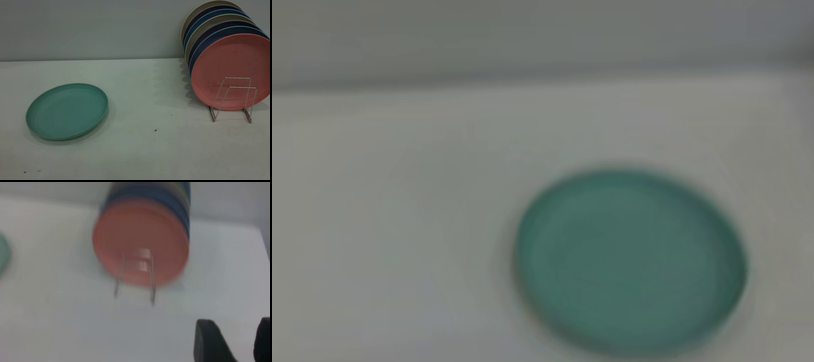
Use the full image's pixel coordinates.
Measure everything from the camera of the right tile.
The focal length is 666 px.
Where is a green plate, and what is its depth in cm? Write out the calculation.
Location: (631, 262)
Opposite edges: (516, 240), (744, 286)
Size in pixels = √((744 − 516)² + (286 − 240)²) = 233 px
True size ≈ 19.6 cm
Distance = focal length × true size / size in pixels = 666 × 19.6 / 233 = 56.0 cm
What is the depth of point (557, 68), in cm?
73.9
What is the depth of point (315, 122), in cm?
68.3
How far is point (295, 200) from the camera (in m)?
0.617
